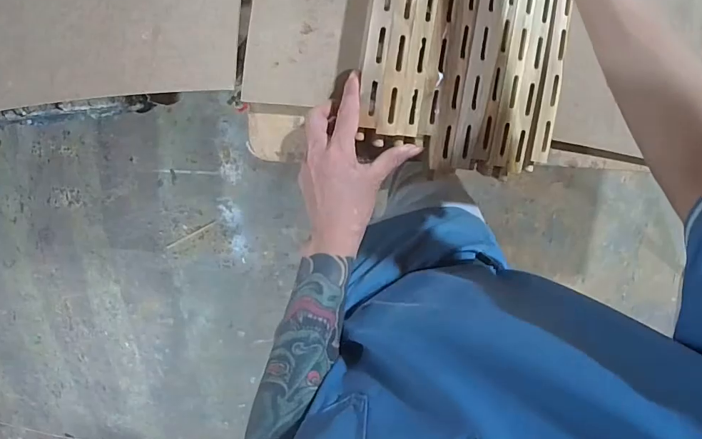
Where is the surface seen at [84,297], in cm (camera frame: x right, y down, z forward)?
(-102.3, 28.5, 142.2)

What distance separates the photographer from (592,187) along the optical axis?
1.48 metres

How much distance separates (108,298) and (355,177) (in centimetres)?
139.2

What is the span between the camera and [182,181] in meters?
1.32

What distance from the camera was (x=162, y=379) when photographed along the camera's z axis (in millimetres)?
1517

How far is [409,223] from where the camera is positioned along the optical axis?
0.60 metres

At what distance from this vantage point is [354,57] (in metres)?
0.43

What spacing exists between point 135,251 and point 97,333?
0.41 metres

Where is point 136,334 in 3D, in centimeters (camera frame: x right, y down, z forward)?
(-82.2, 41.9, 147.0)

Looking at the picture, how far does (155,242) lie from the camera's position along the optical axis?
137.1 centimetres

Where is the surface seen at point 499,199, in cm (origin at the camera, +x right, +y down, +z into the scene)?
(50.5, -7.0, 143.1)

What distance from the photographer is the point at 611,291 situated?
1.65 metres

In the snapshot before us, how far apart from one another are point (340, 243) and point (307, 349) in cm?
10.0

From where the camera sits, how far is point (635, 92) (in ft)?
0.84

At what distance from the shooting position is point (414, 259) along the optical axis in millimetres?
530
